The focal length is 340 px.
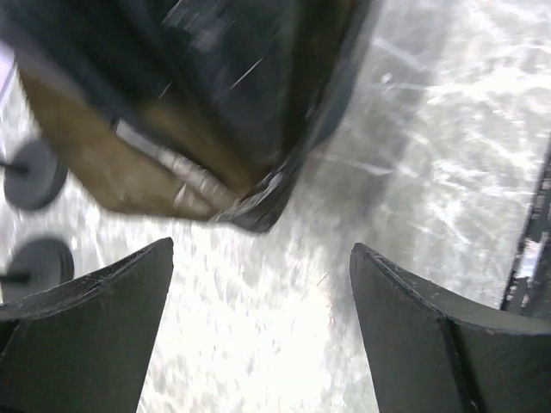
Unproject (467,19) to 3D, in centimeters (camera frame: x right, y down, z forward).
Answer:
(16.8, -16.4, 28.9)

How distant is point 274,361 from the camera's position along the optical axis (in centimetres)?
29.3

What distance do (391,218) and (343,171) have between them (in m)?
0.059

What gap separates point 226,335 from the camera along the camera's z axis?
0.314 metres

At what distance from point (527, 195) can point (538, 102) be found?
74 mm

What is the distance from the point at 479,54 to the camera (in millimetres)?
280

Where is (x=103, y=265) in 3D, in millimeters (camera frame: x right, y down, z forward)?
(-197, 65, 386)

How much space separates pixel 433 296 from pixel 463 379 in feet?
0.089

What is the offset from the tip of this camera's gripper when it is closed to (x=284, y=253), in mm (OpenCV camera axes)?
(15, 23, 159)

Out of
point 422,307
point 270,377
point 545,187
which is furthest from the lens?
point 270,377

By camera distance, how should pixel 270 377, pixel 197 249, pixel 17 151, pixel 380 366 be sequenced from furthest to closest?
pixel 17 151 > pixel 197 249 > pixel 270 377 > pixel 380 366

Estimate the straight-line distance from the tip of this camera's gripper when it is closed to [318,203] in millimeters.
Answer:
165

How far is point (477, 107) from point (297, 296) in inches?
8.57

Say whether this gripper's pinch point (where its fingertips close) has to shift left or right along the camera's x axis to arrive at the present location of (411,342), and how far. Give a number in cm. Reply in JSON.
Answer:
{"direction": "right", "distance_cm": 4.0}

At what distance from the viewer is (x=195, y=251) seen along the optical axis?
0.344m

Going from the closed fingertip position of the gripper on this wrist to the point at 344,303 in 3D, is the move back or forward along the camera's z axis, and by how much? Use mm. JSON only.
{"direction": "forward", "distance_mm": 132}

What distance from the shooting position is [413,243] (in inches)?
10.64

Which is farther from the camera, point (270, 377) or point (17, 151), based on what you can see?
point (17, 151)

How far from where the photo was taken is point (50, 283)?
391mm

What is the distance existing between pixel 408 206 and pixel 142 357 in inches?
9.11

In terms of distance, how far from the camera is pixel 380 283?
10.5cm

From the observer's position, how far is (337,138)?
311 millimetres

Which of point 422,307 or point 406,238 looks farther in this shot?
point 406,238

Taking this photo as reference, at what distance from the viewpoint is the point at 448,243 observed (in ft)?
0.857

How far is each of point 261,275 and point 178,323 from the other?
101 mm

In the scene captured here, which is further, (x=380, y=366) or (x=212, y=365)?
(x=212, y=365)

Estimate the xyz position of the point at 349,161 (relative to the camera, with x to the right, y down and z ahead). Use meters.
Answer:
(0.067, -0.043, 0.303)
